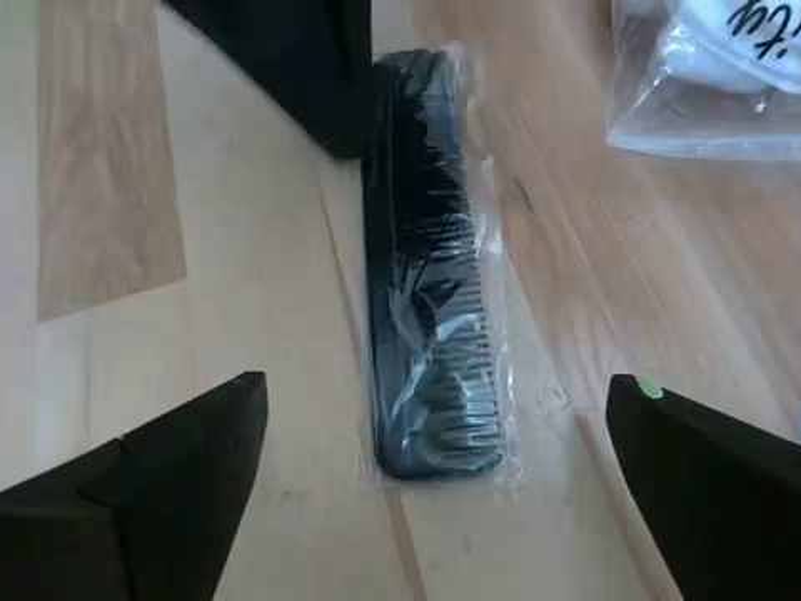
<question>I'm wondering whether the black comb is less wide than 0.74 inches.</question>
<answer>Nope</answer>
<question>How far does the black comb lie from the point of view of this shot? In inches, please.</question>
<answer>About 5.5 inches</answer>
